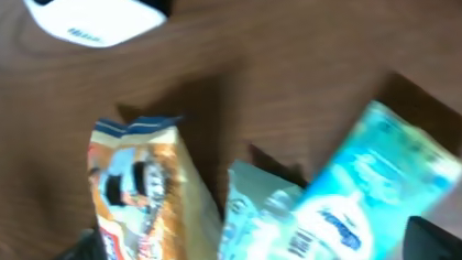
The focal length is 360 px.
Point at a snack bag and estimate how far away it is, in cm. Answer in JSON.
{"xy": [153, 203], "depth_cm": 20.8}
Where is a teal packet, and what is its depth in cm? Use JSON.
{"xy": [391, 173], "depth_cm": 17.0}
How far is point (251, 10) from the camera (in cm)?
23.5
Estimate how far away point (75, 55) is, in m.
0.34
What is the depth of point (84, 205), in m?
0.36
